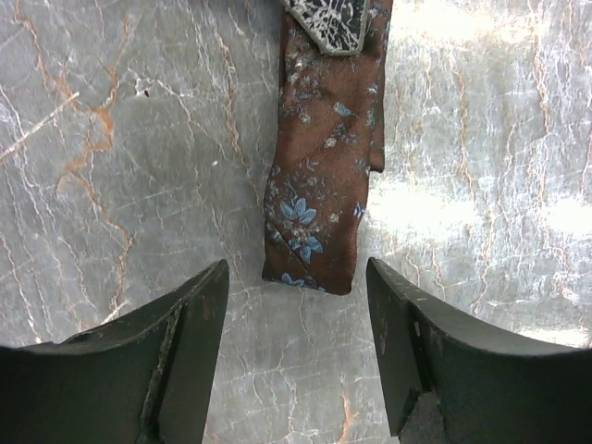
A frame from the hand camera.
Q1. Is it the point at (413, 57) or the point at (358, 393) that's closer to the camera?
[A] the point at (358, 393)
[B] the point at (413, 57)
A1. B

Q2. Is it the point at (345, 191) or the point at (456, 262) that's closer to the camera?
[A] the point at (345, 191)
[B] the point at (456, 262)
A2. A

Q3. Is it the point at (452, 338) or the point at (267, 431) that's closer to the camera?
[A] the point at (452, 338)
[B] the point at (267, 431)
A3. A

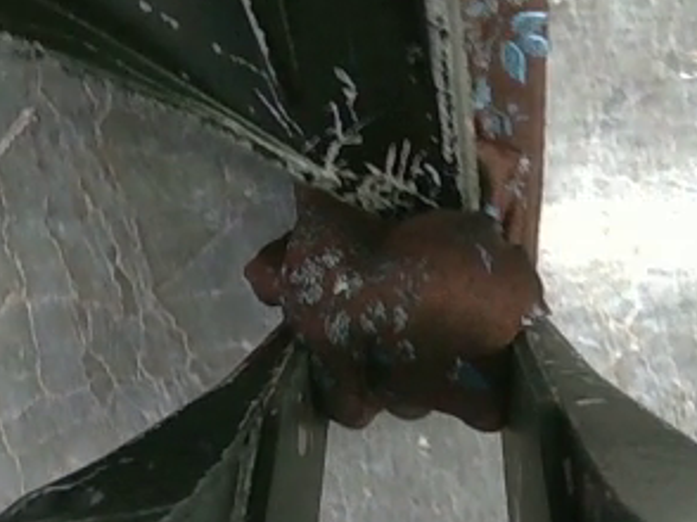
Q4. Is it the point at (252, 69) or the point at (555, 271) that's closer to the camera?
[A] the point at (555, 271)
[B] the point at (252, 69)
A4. B

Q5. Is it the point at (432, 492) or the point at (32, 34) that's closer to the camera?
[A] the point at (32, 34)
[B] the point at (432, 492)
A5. A

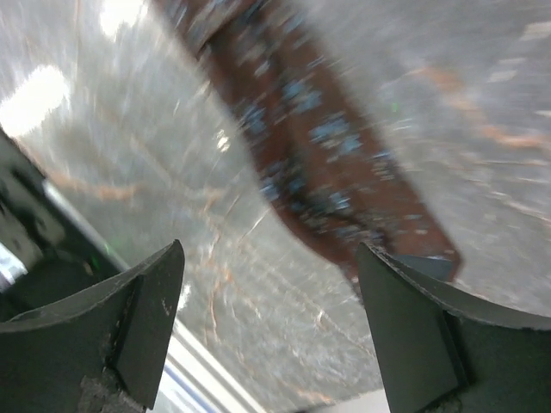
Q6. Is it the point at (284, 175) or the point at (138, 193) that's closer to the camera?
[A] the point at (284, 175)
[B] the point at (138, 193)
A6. A

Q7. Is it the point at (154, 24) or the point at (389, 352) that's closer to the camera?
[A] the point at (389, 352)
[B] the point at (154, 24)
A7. A

